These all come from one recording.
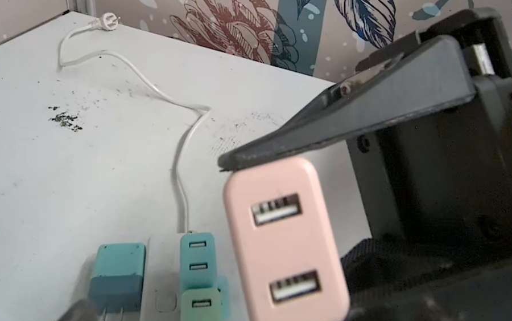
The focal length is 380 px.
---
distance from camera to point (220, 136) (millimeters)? 513 millimetres.
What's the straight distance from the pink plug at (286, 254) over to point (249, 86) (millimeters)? 534 millimetres.
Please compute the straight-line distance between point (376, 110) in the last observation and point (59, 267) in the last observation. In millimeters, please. 335 millimetres.
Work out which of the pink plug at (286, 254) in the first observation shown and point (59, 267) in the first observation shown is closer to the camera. The pink plug at (286, 254) in the first observation shown.
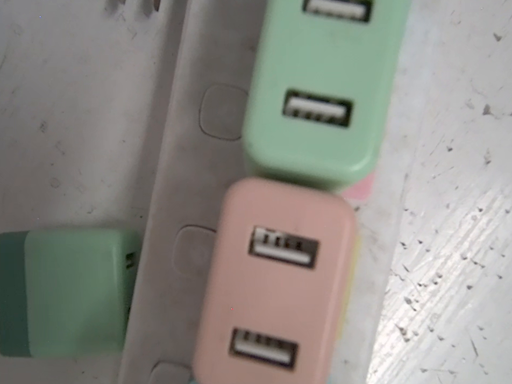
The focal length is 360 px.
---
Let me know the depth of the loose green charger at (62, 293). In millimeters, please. 116 millimetres.
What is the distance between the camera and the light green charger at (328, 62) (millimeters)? 68 millimetres.
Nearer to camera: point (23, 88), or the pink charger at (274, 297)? The pink charger at (274, 297).
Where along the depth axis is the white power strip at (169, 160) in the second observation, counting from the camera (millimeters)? 113 millimetres.
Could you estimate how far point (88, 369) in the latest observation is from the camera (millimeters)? 140 millimetres.
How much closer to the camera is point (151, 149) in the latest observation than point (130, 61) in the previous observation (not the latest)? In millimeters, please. 479 millimetres.
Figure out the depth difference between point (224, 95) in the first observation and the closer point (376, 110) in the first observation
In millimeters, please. 476 millimetres.
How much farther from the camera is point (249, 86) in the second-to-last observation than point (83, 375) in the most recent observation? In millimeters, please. 476 millimetres.
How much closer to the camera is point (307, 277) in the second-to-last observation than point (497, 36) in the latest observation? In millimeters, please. 43 millimetres.
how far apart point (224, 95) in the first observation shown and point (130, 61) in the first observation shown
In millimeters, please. 175 millimetres.
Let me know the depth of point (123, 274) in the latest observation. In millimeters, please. 118 millimetres.
